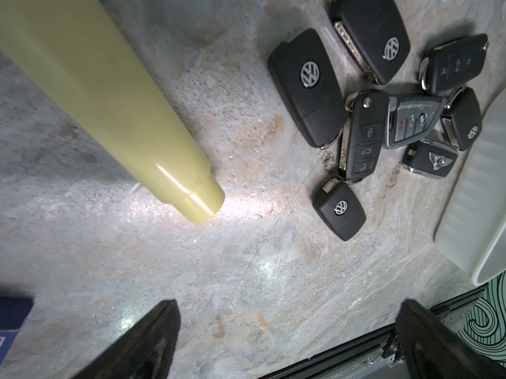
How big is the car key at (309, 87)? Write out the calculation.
Actual size ≈ 6.3 cm
Edge pixels: (289, 42), (333, 141)
Apparent size = √((333 - 289)² + (141 - 42)²) = 108 px
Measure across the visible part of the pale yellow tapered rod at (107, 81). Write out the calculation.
Actual size ≈ 3.1 cm
Edge pixels: (72, 118), (134, 54)
Apparent size = √((134 - 72)² + (118 - 54)²) = 89 px
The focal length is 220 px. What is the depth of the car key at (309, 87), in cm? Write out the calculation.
Depth = focal length · actual size / apparent size = 220 · 6.3 / 108 = 12.8 cm
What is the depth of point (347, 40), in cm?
13.5
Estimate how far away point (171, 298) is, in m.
0.164
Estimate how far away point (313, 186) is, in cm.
18.2
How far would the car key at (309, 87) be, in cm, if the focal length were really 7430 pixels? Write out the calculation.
Depth = focal length · actual size / apparent size = 7430 · 6.3 / 108 = 433.4 cm
